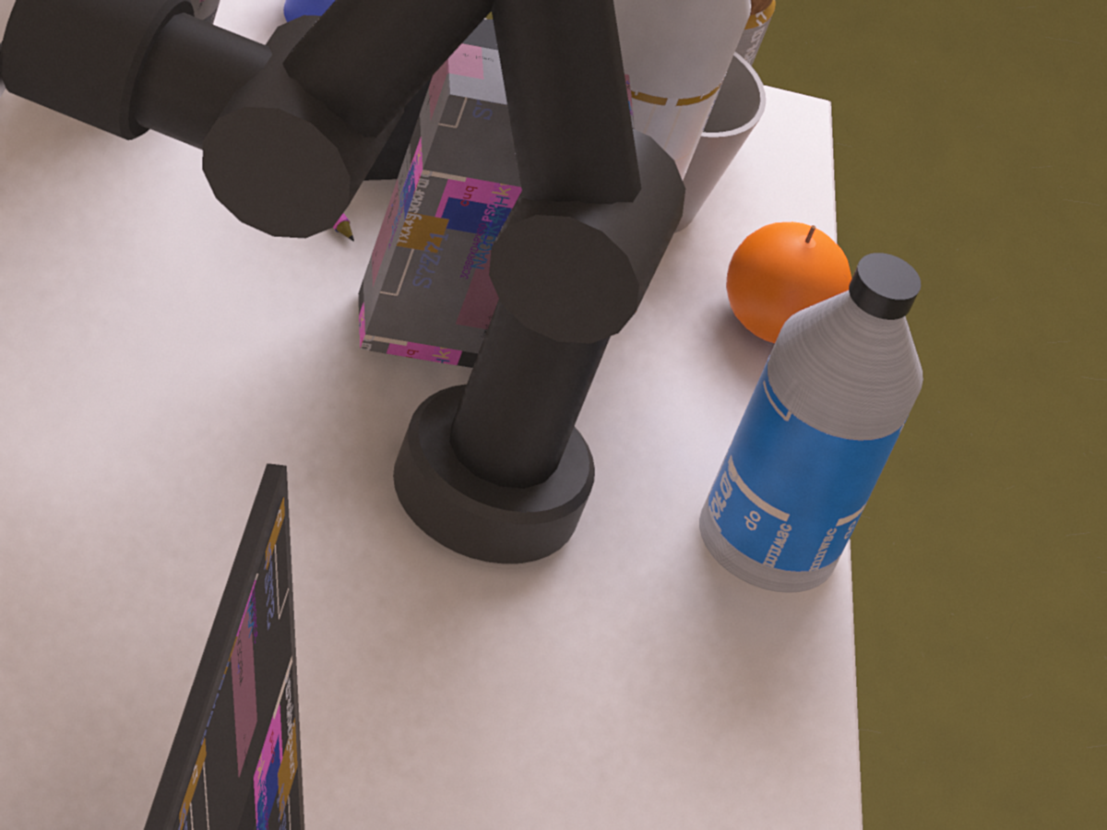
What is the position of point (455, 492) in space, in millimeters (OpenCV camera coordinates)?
(-45, 35, 1913)

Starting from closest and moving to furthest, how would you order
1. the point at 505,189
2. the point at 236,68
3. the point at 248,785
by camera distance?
the point at 248,785 < the point at 236,68 < the point at 505,189

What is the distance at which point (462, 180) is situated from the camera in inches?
76.38

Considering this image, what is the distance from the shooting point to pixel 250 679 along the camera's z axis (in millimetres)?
1605

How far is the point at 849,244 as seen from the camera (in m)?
3.605

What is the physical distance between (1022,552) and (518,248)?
1.628m

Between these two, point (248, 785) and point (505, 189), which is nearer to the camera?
point (248, 785)

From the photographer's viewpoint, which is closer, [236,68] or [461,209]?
[236,68]

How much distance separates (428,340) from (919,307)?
63.21 inches

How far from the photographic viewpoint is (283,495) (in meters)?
1.632

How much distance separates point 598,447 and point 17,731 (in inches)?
14.13

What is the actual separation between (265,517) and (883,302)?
1.258ft

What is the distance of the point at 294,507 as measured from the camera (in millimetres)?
1925

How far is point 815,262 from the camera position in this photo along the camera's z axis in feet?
6.783

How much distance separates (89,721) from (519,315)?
25.8 cm

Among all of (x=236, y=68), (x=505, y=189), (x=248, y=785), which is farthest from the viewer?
(x=505, y=189)

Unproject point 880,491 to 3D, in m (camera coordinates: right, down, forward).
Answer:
(0.265, 0.062, 3.392)

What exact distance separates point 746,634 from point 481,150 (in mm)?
257

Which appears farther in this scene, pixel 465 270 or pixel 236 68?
pixel 465 270

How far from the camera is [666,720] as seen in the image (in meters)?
1.896

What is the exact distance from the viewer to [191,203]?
205.4cm

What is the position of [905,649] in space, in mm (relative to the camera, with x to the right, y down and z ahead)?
(275, 183, 3269)

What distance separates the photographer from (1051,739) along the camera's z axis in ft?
10.645
